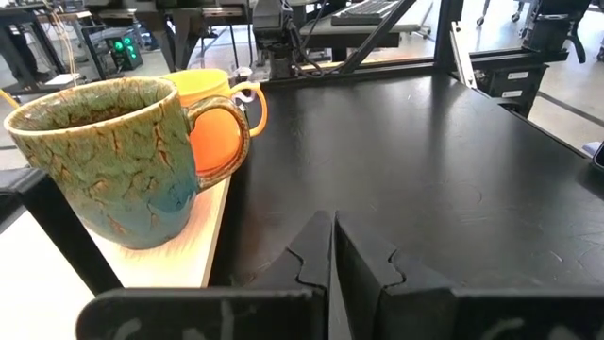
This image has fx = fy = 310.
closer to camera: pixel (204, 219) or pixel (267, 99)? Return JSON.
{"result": "pixel (204, 219)"}
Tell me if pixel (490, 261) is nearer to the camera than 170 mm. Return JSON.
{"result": false}
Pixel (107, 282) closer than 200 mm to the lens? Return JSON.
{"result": true}
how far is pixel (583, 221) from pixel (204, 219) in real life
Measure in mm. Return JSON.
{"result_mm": 347}
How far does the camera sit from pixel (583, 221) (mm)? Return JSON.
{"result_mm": 282}
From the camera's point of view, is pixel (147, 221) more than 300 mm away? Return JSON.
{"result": false}
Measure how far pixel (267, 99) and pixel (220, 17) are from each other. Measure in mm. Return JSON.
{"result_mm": 216}
